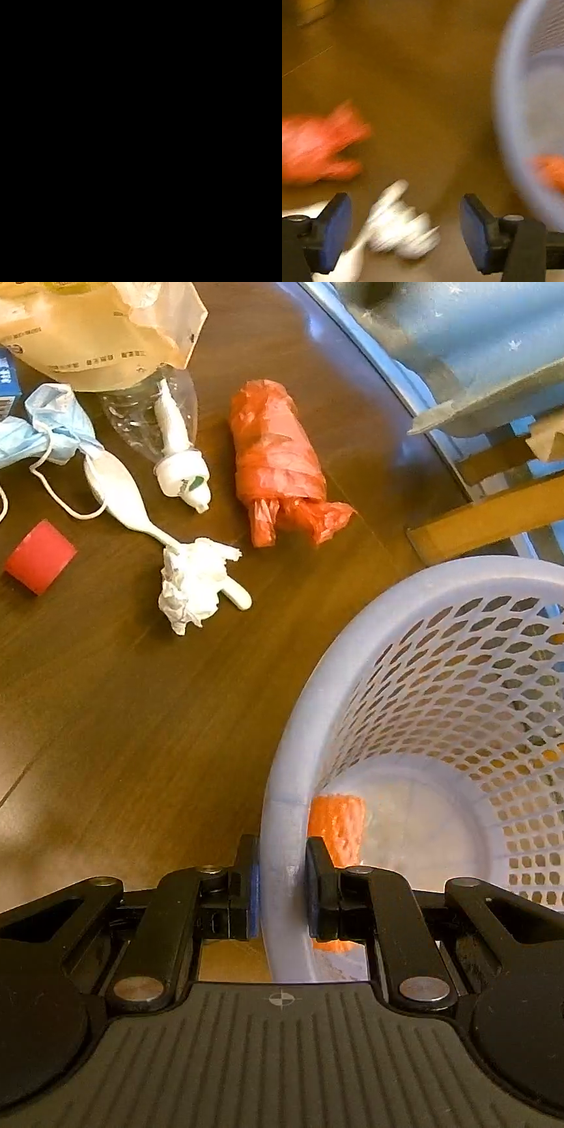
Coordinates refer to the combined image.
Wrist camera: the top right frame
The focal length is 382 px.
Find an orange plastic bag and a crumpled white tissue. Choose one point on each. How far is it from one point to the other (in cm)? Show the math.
Orange plastic bag: pixel (289, 151), depth ≈ 36.2 cm
Crumpled white tissue: pixel (402, 226), depth ≈ 35.7 cm
Difference across the image ≈ 13.3 cm
Depth difference = 36.2 − 35.7 = 0.5 cm
Straight-line distance = √(difference across the image² + depth difference²) = √(13.3² + 0.5²) = 13.3 cm
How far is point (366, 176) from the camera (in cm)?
41.7
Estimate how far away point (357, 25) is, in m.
0.575
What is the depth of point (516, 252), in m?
0.082
